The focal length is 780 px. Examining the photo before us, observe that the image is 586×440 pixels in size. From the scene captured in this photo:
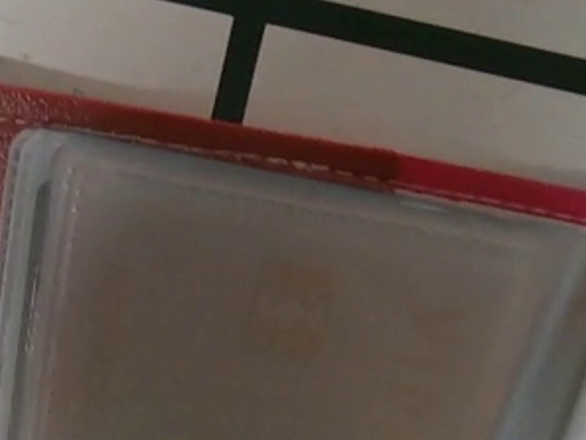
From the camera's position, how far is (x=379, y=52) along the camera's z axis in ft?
0.32

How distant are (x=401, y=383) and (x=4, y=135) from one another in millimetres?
60

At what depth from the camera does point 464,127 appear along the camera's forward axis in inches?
3.98

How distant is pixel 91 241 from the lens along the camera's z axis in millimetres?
96

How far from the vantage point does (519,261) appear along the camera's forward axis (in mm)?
99

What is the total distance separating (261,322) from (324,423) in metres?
0.02

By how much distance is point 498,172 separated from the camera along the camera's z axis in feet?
0.34

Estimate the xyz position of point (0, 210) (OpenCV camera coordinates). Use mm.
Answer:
(-38, -2, 99)

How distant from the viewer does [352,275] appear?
0.10 meters

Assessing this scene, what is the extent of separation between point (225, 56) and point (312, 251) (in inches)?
1.02

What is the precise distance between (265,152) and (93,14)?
0.088 ft

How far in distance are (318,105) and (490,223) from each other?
0.03 meters

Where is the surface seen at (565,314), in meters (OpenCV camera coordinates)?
(0.033, 0.012, 0.102)

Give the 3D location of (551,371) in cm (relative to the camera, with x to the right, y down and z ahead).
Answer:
(3.2, 1.9, 10.3)

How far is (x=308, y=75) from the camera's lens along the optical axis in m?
0.10

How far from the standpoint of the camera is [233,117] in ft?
0.33

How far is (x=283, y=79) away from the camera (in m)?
0.10
